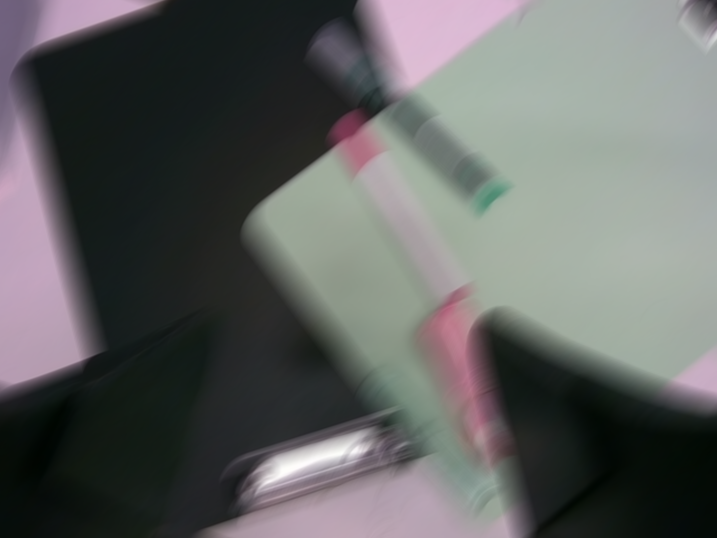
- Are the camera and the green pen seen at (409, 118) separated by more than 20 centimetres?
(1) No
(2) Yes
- 2
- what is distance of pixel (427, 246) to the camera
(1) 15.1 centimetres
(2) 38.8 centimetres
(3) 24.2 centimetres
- 3
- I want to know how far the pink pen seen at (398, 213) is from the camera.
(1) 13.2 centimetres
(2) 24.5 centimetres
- 2
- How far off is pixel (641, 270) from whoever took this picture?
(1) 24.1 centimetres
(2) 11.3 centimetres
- 1
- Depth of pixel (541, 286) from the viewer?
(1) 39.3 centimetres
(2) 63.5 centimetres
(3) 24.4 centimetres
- 3
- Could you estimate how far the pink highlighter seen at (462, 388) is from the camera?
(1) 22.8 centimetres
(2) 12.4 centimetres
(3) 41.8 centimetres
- 1
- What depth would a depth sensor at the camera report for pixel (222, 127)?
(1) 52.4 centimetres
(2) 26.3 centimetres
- 2
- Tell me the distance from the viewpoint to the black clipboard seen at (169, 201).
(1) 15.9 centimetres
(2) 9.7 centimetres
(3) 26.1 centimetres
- 3
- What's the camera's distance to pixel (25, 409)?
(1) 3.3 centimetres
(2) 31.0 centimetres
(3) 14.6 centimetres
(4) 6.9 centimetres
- 4
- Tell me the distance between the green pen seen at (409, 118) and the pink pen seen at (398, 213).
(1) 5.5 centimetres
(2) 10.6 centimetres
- 1
